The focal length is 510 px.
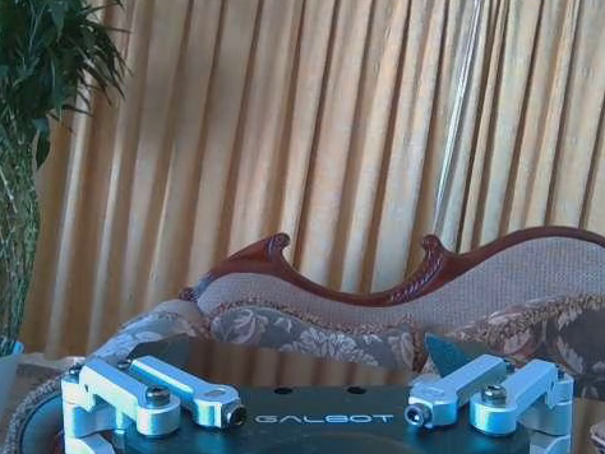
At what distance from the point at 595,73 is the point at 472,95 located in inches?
23.89

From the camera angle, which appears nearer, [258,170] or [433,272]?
[433,272]

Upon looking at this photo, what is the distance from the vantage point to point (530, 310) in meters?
1.676

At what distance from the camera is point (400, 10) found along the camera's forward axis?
2.392 metres

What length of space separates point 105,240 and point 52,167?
17.25 inches

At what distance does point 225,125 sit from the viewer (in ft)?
7.914

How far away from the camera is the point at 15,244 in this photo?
1.760 m

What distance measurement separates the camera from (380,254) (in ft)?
8.028

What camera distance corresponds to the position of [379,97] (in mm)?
2401

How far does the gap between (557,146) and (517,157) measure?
0.195 m

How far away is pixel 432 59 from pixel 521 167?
2.230ft

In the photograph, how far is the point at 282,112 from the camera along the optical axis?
240.8cm

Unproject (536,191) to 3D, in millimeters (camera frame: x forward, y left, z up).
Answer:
(2468, -1130, 170)

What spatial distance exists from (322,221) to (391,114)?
1.988 ft

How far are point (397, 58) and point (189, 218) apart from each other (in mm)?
1261

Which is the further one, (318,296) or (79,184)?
(79,184)

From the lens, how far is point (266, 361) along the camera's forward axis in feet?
2.185

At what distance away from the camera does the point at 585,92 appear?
2.453 m

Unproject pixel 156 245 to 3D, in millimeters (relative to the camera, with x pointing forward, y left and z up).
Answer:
(2457, 723, -91)

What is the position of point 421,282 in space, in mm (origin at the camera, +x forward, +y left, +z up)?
(1908, -446, -209)

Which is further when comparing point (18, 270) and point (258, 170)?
point (258, 170)
